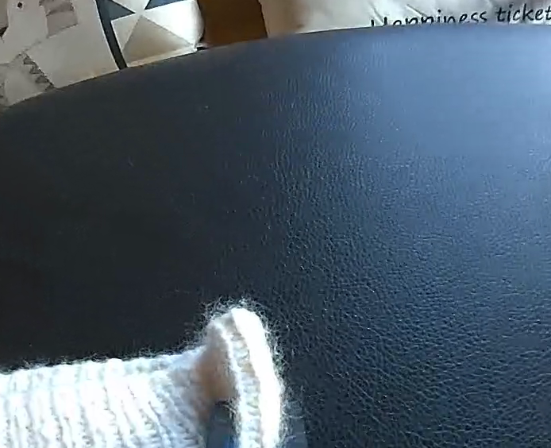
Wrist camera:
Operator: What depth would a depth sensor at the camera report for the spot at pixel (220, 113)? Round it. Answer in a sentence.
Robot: Judging by eye, the spot at pixel (220, 113) is 24 centimetres from the camera.
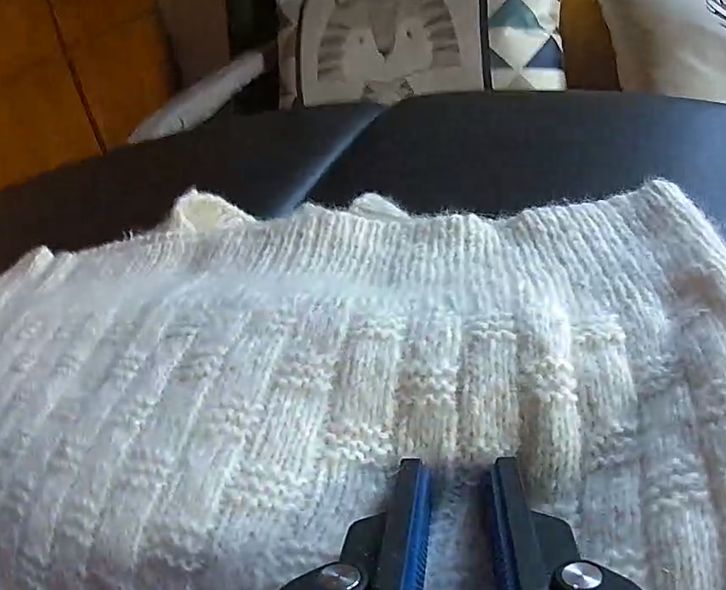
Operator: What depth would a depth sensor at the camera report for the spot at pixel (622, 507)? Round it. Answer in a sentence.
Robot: Judging by eye, the spot at pixel (622, 507) is 10 centimetres from the camera.
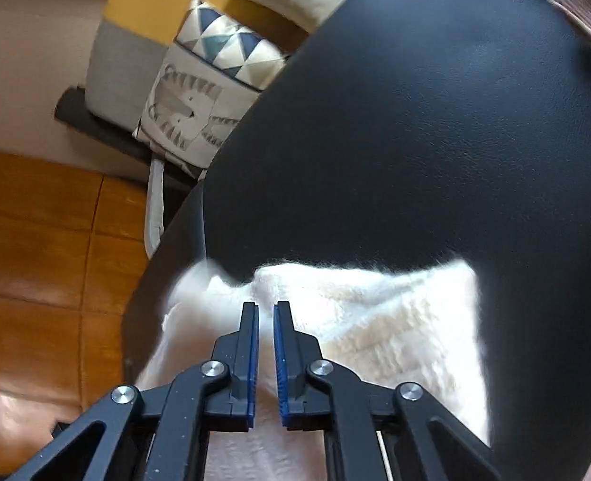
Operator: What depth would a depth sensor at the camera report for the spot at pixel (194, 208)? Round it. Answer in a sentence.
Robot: Judging by eye, the spot at pixel (194, 208) is 43 centimetres from the camera.
